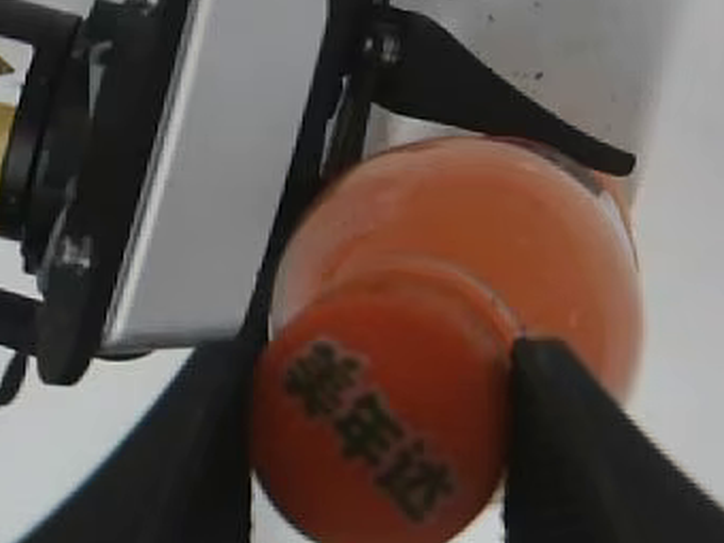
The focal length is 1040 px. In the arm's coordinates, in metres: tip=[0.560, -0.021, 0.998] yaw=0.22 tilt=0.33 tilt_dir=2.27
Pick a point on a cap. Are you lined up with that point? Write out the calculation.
Cap: pixel (380, 435)
Going straight down, the gripper lands at: (384, 420)
Offset right in the picture: about 0.002 m
Offset up in the picture: about 0.003 m
Picture right, in the arm's axes = (cos(yaw), sin(yaw)) = (cos(0.22), sin(0.22)) = (0.976, 0.218)
Picture up, in the arm's axes = (-sin(yaw), cos(yaw)) = (-0.218, 0.976)
Move = offset right * picture right + offset up * picture up = 0.002 * (0.976, 0.218) + 0.003 * (-0.218, 0.976) = (0.001, 0.003) m
Goal = tip + move = (0.560, -0.021) + (0.001, 0.003) = (0.561, -0.018) m
Length of the move = sqrt(0.001^2 + 0.003^2) = 0.003 m
Lined up (within 0.02 m)? 0.003 < 0.02, so yes
